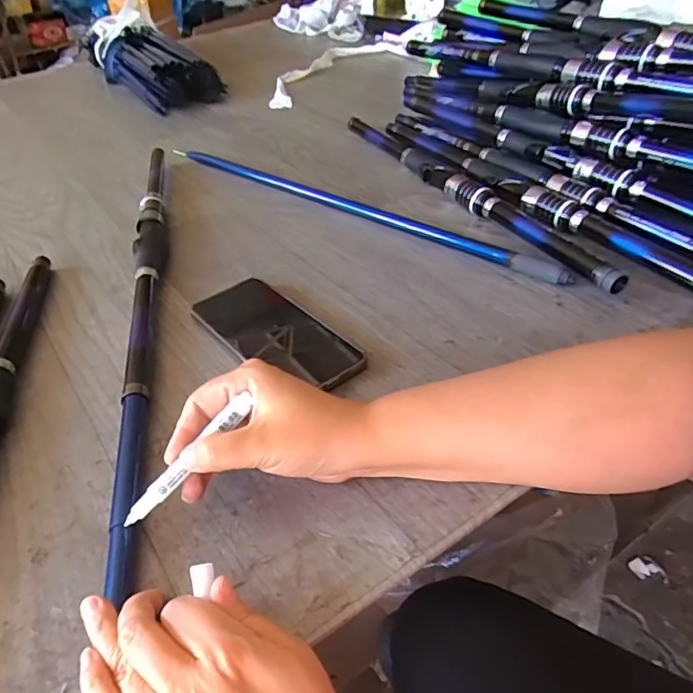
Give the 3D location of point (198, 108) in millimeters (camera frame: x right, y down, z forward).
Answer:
(-268, -419, 975)

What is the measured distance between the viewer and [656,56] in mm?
609

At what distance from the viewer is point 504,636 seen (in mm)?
457

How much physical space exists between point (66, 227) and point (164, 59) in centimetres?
50.7

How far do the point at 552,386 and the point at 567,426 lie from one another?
24 millimetres

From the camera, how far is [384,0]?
1.368m

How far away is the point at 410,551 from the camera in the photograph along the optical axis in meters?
0.290

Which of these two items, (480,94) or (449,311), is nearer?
(449,311)

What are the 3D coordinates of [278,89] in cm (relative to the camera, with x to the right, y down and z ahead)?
(-12.7, -45.8, 100.1)

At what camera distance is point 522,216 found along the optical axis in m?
0.554

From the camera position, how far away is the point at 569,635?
1.493 ft

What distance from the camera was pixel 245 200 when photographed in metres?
0.672

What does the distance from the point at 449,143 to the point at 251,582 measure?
62.4 cm

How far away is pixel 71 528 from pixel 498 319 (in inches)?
14.07

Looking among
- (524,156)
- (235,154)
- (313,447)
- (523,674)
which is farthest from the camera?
(235,154)

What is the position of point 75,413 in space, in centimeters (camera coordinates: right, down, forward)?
(-20.8, 5.2, 38.6)

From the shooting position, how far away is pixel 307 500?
1.040 feet

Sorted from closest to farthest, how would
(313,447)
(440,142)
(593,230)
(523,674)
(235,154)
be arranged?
(313,447) < (523,674) < (593,230) < (440,142) < (235,154)

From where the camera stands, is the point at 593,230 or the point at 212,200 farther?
the point at 212,200

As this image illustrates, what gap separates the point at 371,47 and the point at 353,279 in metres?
0.927

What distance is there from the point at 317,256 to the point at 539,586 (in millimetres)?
644

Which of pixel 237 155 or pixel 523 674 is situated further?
pixel 237 155

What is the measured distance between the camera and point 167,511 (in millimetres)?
312
